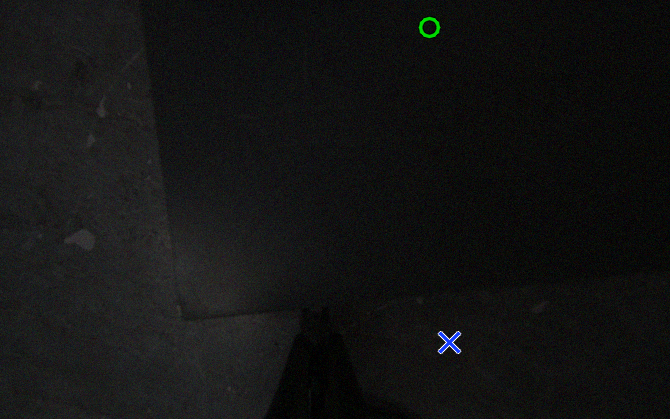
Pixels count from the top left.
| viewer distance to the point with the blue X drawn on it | 10 centimeters. |
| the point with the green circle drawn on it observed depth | 7 centimeters. |
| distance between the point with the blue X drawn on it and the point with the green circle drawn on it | 11 centimeters. |
